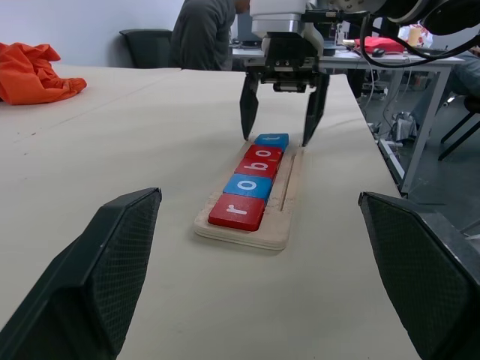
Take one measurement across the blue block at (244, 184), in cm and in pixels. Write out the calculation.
Physical span ≈ 3.2 cm
Endpoints: (229, 181), (270, 190)
Span in the image = √((270 − 229)² + (190 − 181)²) = 42 px
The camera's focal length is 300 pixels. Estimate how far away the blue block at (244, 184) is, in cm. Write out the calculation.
Depth = focal length × physical span ÷ span in the image = 300 × 3.2 ÷ 42 = 22.9 cm
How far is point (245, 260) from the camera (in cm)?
16.7
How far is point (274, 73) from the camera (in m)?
0.295
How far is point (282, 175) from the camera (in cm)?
24.3
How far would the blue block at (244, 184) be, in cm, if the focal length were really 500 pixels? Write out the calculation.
Depth = focal length × physical span ÷ span in the image = 500 × 3.2 ÷ 42 = 38.1 cm
